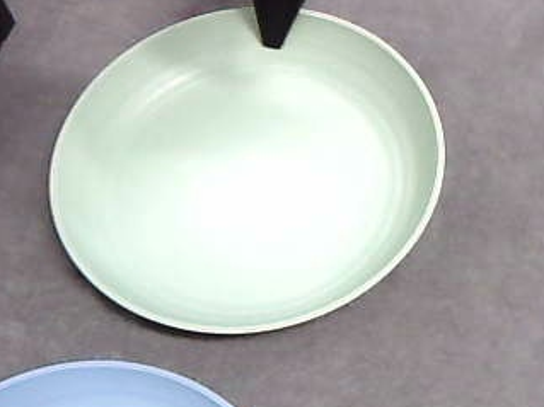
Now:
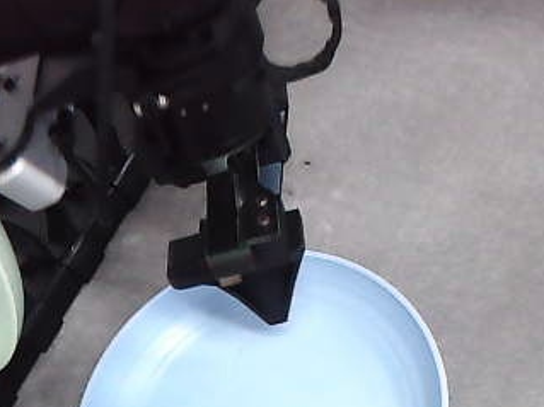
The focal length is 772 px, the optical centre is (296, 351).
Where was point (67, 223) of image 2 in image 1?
out of view
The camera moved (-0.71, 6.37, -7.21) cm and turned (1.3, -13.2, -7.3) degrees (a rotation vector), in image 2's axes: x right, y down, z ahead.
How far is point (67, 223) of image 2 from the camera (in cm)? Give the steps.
In image 1: out of view, so can't triangulate
Estimated depth ~ 48.1 cm
